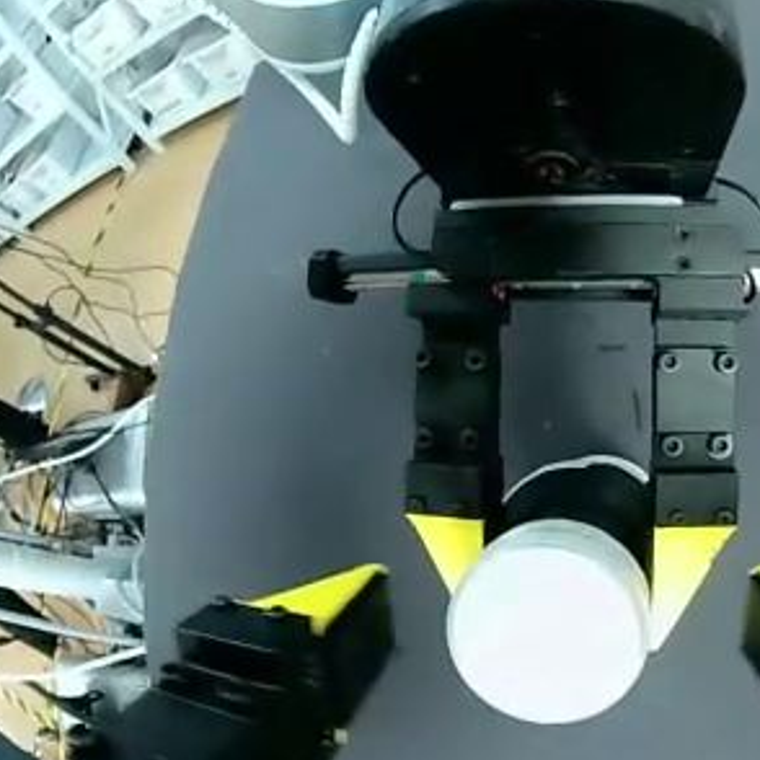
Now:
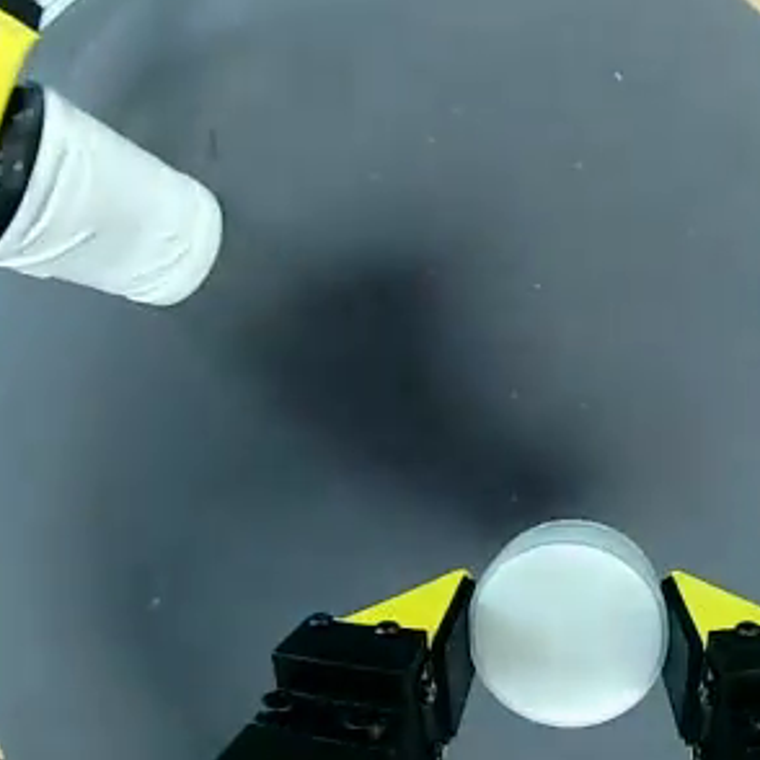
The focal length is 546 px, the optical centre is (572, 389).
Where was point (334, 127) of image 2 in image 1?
out of view
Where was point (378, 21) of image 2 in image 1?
out of view
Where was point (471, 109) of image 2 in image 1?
out of view
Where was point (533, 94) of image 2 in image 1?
out of view
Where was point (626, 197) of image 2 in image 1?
out of view
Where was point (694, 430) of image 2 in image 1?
out of view
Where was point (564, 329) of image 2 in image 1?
out of view
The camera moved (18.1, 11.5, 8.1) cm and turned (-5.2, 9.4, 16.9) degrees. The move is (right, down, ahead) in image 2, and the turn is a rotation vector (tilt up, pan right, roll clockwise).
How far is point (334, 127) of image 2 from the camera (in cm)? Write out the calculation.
Same point in image 1: out of view, so can't triangulate
Depth ≈ 22.4 cm
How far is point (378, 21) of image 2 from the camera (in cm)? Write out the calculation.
Same point in image 1: out of view, so can't triangulate
Depth ≈ 24.1 cm
